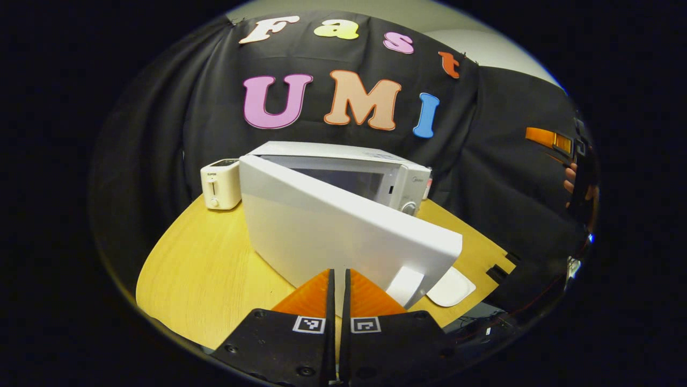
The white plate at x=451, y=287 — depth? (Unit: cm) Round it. Depth: 28 centimeters.
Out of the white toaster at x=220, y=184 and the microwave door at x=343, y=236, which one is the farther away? It would be the white toaster.
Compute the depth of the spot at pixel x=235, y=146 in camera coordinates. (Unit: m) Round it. It's about 0.61 meters away.
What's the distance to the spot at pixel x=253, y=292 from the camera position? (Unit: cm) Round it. That's 24 centimeters.
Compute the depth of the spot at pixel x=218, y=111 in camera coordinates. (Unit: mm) Looks like 499 millimeters.
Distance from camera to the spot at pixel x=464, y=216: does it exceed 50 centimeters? Yes.
